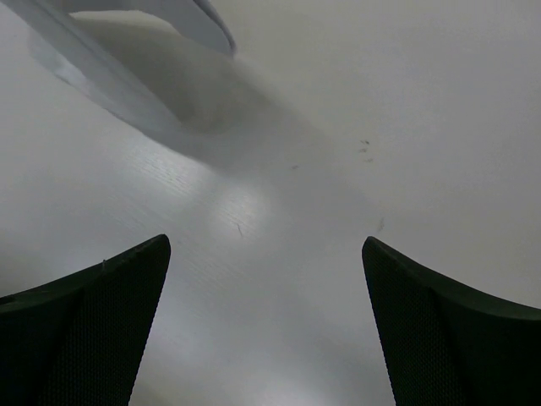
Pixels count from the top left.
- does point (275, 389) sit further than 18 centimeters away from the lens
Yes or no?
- Yes
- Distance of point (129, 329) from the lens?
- 11.0 centimeters
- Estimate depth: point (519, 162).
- 37.3 centimeters
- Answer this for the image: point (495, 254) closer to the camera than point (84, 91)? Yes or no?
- Yes
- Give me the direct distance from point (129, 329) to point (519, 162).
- 42.6 centimeters
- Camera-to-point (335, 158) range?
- 38.8 centimeters
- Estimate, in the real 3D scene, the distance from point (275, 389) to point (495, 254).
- 27.9 centimeters
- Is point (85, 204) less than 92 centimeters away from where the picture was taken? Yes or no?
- Yes
